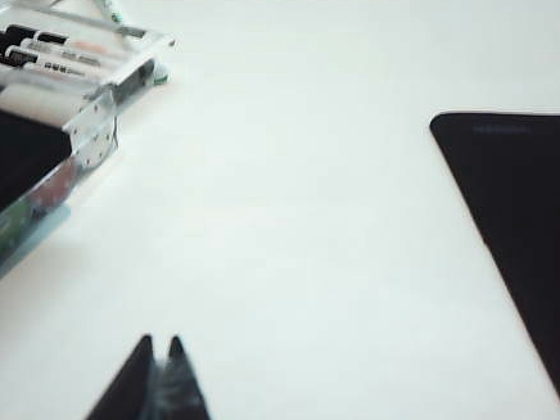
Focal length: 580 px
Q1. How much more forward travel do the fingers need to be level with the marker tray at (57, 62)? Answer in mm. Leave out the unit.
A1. 338

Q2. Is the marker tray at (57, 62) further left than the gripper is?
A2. Yes

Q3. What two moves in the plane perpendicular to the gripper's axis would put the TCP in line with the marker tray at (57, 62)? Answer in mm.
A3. 112 left; 90 down

